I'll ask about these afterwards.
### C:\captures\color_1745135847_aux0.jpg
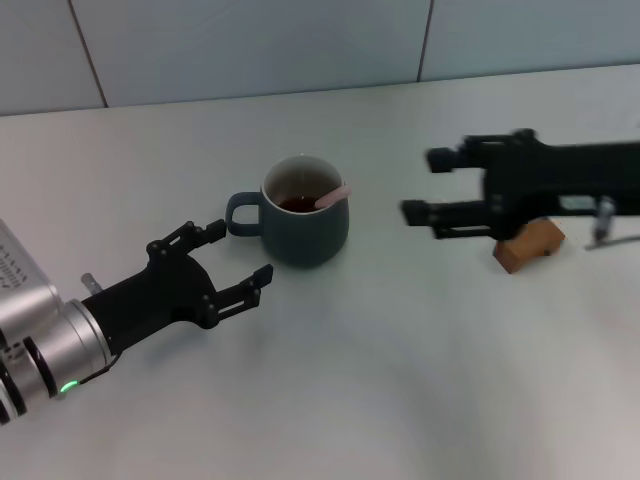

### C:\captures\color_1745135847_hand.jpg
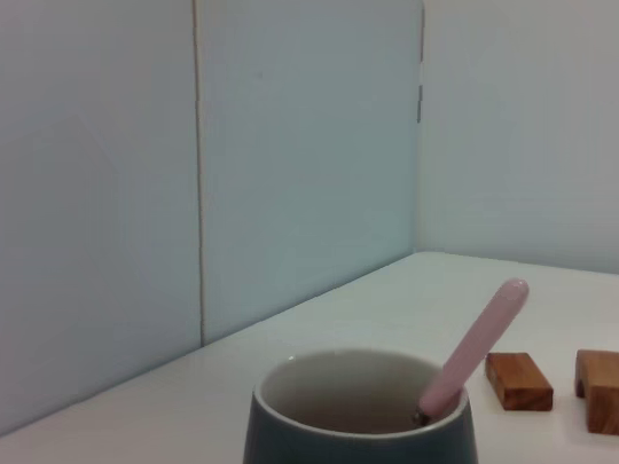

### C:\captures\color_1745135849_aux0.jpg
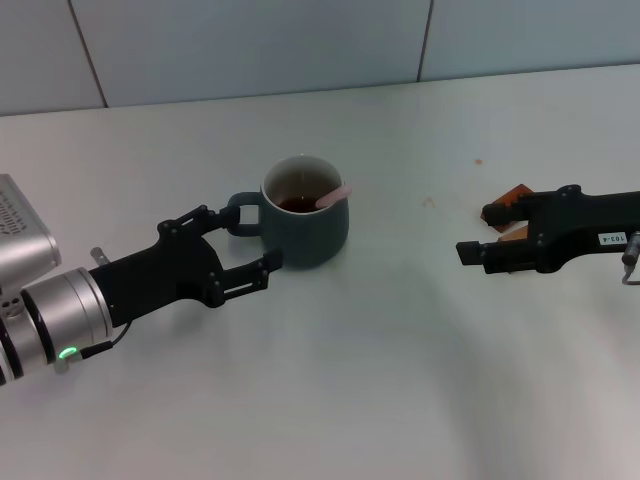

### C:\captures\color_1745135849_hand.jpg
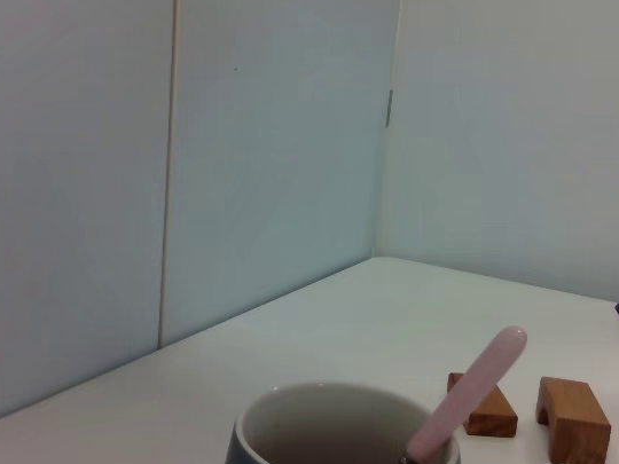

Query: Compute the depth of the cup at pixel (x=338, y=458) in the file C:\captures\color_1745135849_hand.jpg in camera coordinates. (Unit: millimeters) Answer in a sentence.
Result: I'd say 271 mm.
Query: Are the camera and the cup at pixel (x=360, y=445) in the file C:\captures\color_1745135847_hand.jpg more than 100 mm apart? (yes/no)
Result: yes
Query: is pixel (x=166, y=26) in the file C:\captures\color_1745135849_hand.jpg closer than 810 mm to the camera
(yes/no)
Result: yes
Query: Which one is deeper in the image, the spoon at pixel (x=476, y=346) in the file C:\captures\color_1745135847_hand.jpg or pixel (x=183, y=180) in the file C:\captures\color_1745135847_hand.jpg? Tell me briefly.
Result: Looks like pixel (x=183, y=180) in the file C:\captures\color_1745135847_hand.jpg.
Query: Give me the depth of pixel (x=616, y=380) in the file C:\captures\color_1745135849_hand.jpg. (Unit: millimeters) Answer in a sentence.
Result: It's about 534 mm away.
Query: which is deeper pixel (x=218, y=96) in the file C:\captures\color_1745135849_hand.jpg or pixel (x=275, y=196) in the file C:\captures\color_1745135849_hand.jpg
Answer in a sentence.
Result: My answer is pixel (x=275, y=196) in the file C:\captures\color_1745135849_hand.jpg.
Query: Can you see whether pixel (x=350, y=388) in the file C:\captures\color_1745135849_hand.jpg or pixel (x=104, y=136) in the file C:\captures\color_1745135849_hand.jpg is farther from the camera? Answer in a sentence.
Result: Pixel (x=104, y=136) in the file C:\captures\color_1745135849_hand.jpg is further.
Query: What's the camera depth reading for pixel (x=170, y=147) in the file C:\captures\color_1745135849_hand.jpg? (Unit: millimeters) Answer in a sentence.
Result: That's 488 mm.
